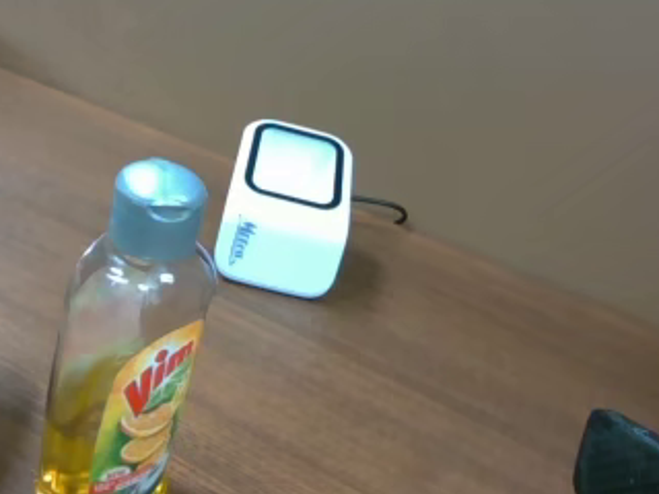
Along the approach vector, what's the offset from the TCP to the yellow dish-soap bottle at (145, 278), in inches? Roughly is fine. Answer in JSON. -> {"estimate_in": 5}
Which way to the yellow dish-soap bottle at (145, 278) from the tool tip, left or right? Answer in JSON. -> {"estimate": "left"}
